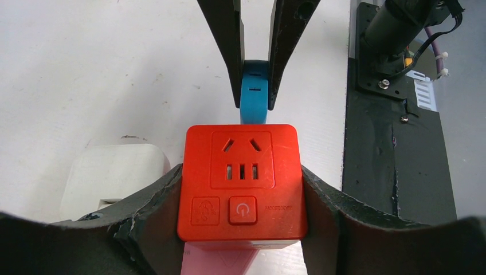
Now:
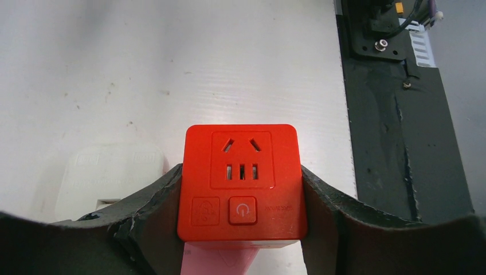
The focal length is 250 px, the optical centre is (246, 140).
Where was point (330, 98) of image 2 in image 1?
[331, 117]
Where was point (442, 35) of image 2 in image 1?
[446, 88]
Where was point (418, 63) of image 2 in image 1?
[419, 105]
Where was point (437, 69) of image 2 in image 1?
[438, 113]
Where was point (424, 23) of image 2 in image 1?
[432, 77]
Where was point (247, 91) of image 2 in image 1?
hidden
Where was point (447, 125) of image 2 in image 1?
[442, 160]
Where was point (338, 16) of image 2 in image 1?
[350, 58]
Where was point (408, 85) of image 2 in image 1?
[406, 119]
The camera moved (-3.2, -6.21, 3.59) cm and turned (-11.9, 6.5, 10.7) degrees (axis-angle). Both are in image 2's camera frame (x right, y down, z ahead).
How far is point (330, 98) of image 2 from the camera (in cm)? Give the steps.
Match in image 1: (331, 117)
Lens distortion: small
Corrected for the turn = (331, 117) rotated by (11.9, -6.5, -10.7) degrees = (293, 51)
Parallax in y = 51 - 98 = -47 px
Pixels from centre = 51 - 140 = -89 px
Depth = (focal length * move down - pixels from centre * move ahead) / parallax = (250 * (-6.21) - (-89) * 3.59) / (-47) = (-1552.5 - (-319.51)) / (-47) = -1232.99 / (-47) = 26.2 cm
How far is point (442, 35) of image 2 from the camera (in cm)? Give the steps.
Match in image 1: (446, 88)
Lens distortion: small
Corrected for the turn = (446, 88) rotated by (11.9, -6.5, -10.7) degrees = (399, 3)
Parallax in x = 399 - 442 = -43 px
Pixels from centre = 399 - 246 = 153 px
Depth = (focal length * move right - pixels from centre * move ahead) / parallax = (250 * (-3.2) - 153 * 3.59) / (-43) = (-800 - 549.27) / (-43) = -1349.27 / (-43) = 31.4 cm
